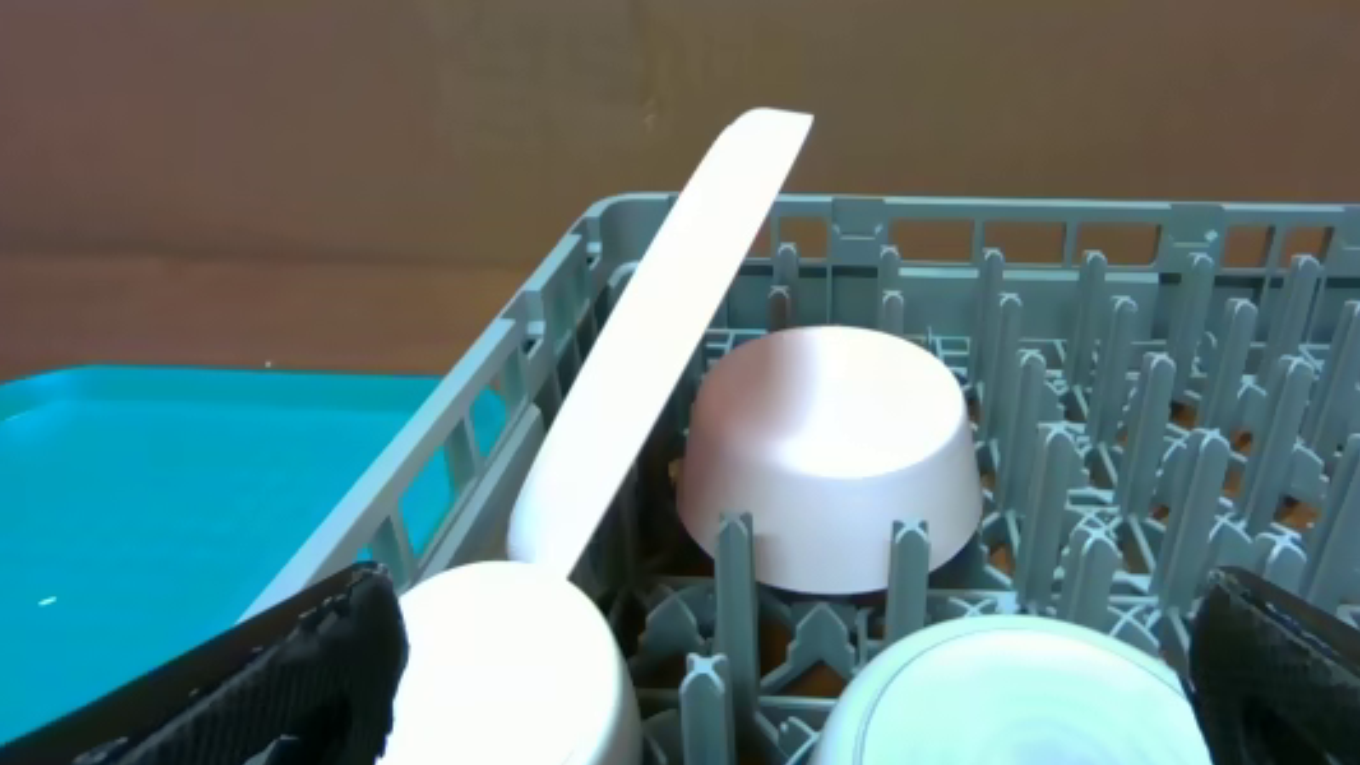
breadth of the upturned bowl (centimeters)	10.5
